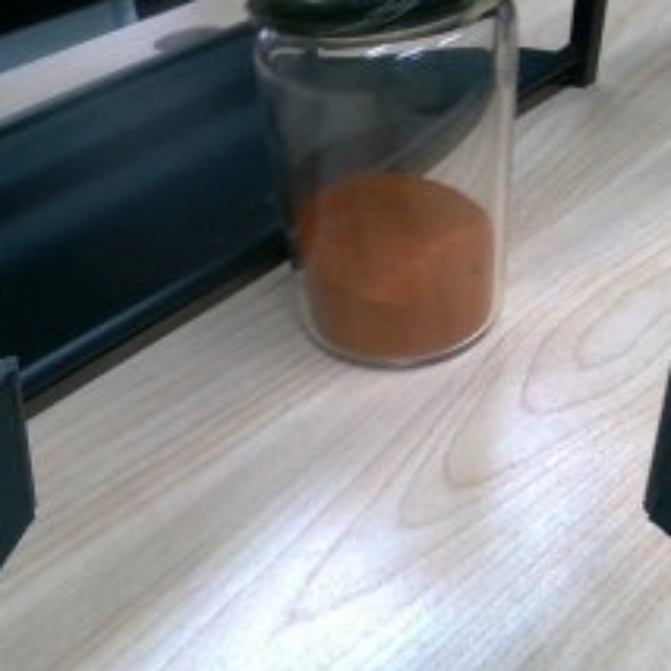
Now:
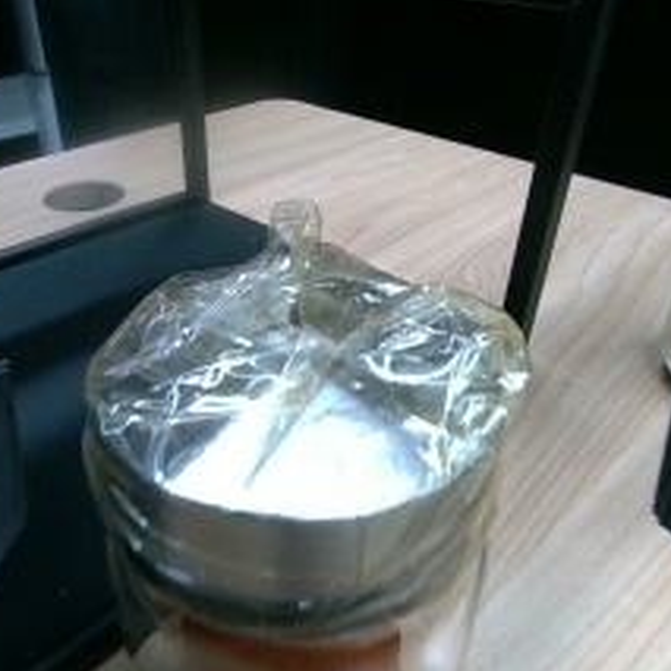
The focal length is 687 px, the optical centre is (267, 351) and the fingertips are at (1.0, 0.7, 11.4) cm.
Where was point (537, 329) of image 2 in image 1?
[606, 61]
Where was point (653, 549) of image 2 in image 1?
out of view
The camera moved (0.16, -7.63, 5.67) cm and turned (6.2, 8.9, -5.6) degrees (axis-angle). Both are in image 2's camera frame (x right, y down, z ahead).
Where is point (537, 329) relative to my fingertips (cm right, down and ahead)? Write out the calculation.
In image 1: (606, 61)
Lens distortion: small
With the camera's turn undone = (606, 61) rotated by (-6.2, -8.9, 5.6) degrees = (493, 186)
Disparity in y = 186 - 329 = -143 px
Pixels from centre = 186 - 351 = -165 px
Depth = (focal length * move down - pixels from centre * move ahead) / disparity = (687 * (-7.63) - (-165) * 5.67) / (-143) = (-5241.81 - (-935.55)) / (-143) = -4306.26 / (-143) = 30.1 cm
Right of the camera = (x - centre x) * depth / focal length = (537 - 267) * 30.1 / 687 = 11.8 cm
Down from the camera = (y - centre y) * depth / focal length = (329 - 351) * 30.1 / 687 = -1.0 cm
Offset = (right, down, depth) - fingertips = (11.8, -1.0, 30.1) - (1.0, 0.7, 11.4) = (10.8, -1.7, 18.7) cm
Would the fingertips close on that exact spot? no
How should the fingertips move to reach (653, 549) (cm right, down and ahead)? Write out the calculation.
In image 1: out of view, so can't triangulate
Depth by eye ~ 19.7 cm
Right of the camera = (x - centre x) * depth / focal length = (653 - 267) * 19.7 / 687 = 11.1 cm
Down from the camera = (y - centre y) * depth / focal length = (549 - 351) * 19.7 / 687 = 5.7 cm
Offset = (right, down, depth) - fingertips = (11.1, 5.7, 19.7) - (1.0, 0.7, 11.4) = (10.1, 5.0, 8.3) cm
Would the fingertips close on that exact spot? no
